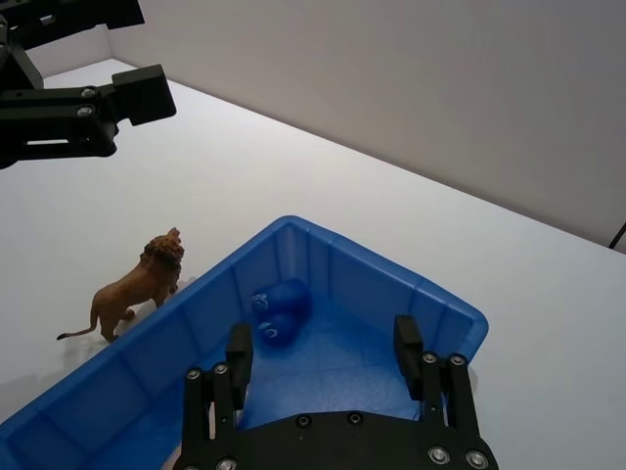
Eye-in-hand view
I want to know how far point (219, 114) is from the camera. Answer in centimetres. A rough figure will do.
63 cm
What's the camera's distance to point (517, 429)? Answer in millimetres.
266 mm
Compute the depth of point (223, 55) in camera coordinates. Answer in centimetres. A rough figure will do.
61 cm
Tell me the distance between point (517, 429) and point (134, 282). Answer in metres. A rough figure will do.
0.30 m
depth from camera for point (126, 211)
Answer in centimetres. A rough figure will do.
46 cm
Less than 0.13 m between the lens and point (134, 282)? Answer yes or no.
no
